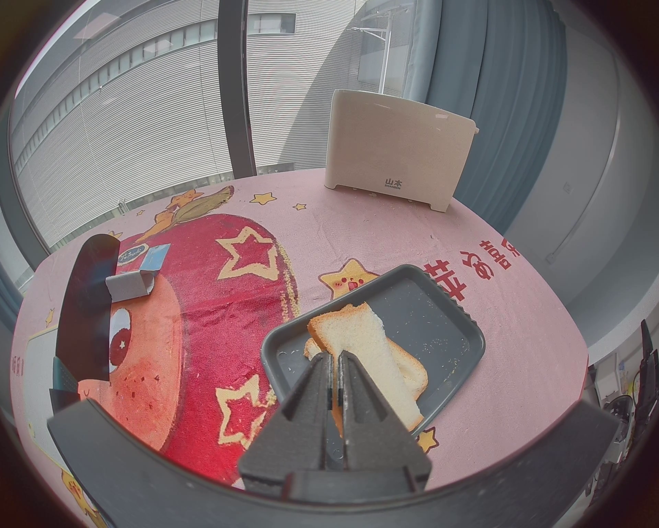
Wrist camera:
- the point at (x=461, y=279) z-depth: 18.2 centimeters.
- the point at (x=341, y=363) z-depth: 7.6 centimeters.
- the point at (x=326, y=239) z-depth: 20.7 centimeters.
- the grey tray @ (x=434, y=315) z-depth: 14.6 centimeters.
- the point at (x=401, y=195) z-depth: 27.5 centimeters.
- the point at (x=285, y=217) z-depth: 23.1 centimeters.
